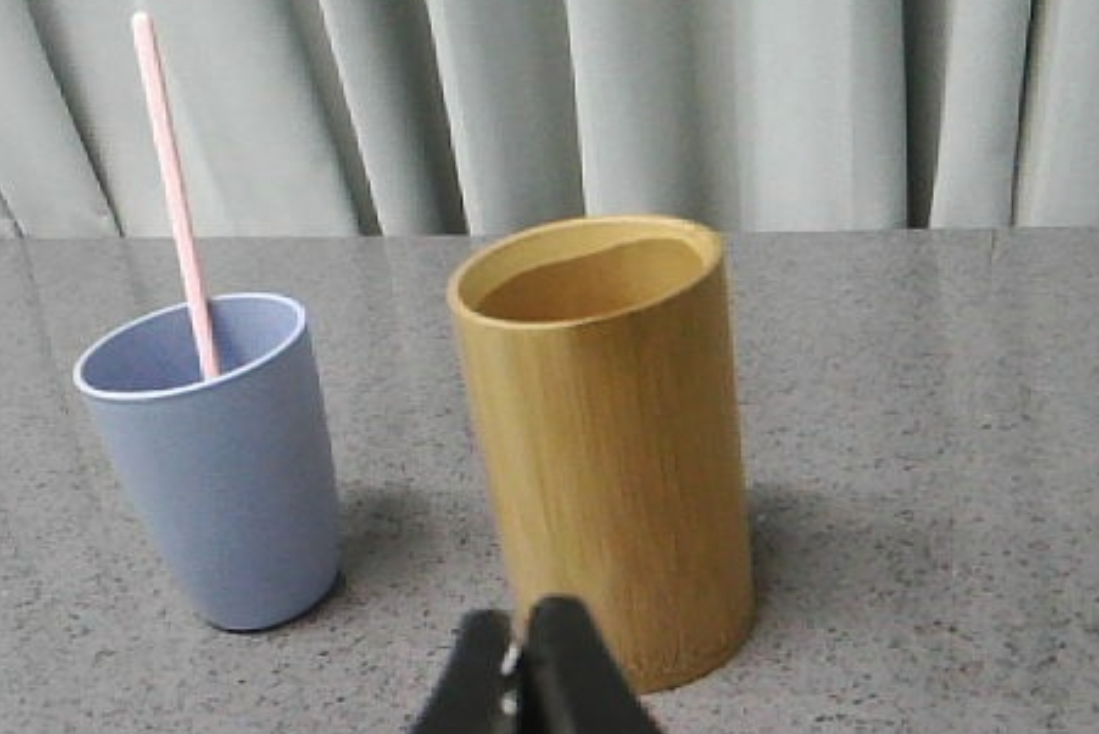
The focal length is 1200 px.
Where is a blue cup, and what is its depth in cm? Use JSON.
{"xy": [222, 462], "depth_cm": 38.6}
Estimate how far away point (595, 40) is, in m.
0.682
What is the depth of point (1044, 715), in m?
0.339
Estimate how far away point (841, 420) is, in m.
0.497
